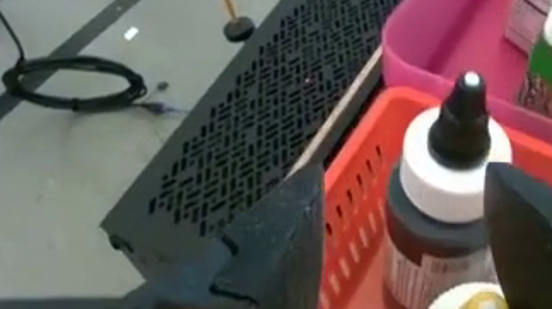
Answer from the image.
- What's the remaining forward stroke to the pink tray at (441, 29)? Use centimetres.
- about 15.4 cm
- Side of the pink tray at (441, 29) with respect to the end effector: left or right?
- right
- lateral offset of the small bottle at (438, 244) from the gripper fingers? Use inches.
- right by 0.5 in
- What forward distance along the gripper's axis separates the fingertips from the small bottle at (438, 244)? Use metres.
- about 0.018 m
